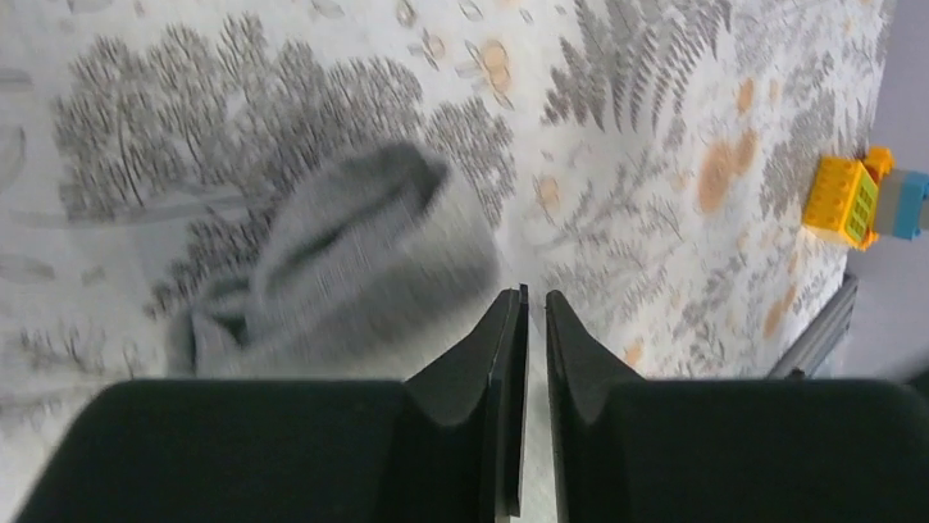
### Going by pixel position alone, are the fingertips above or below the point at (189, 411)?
Above

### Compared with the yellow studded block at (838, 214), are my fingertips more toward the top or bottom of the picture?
Bottom

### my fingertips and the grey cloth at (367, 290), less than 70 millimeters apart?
Yes

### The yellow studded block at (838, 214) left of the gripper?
No

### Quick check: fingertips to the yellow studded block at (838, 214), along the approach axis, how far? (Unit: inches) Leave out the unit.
9.1

